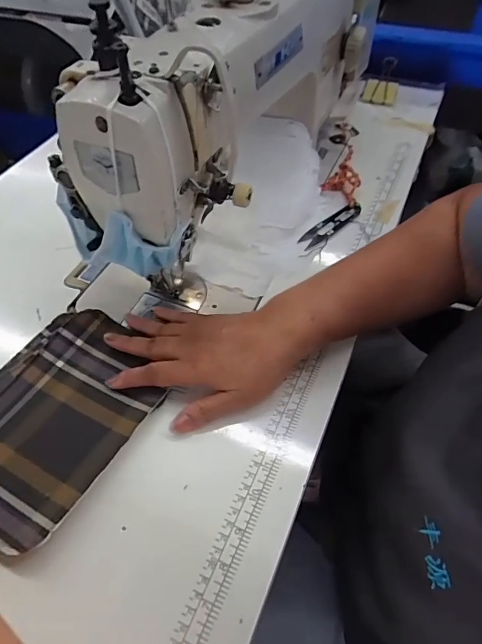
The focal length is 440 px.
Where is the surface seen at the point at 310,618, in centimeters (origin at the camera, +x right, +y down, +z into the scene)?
(6.0, 25.7, 37.7)

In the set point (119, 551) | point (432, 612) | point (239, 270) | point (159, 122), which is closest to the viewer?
point (432, 612)

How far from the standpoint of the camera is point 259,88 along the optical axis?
1.268 ft

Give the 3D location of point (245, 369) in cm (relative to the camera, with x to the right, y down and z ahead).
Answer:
(0.3, 3.9, 36.1)

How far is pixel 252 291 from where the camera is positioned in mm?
468

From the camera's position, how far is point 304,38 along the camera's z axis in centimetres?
44.7

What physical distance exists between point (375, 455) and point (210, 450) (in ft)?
0.463

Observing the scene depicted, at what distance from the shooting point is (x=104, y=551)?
12.39 inches

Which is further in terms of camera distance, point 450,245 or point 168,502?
point 450,245

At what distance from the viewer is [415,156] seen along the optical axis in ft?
2.093

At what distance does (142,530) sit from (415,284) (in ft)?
0.995

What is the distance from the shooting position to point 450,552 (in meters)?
0.245

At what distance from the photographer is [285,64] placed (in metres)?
0.418

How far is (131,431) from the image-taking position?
35.8 centimetres

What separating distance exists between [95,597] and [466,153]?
3.683 ft

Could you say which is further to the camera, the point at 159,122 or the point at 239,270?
the point at 239,270

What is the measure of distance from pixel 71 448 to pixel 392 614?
0.858ft

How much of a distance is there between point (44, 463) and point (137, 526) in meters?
0.092

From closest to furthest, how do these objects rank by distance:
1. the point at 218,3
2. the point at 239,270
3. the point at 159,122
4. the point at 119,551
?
the point at 159,122 < the point at 119,551 < the point at 218,3 < the point at 239,270

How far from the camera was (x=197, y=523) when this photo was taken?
0.325 metres

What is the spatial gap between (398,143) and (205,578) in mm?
621

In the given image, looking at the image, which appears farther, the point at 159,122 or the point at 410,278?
the point at 410,278

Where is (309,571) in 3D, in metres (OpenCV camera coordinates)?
(0.063, 0.229, 0.401)
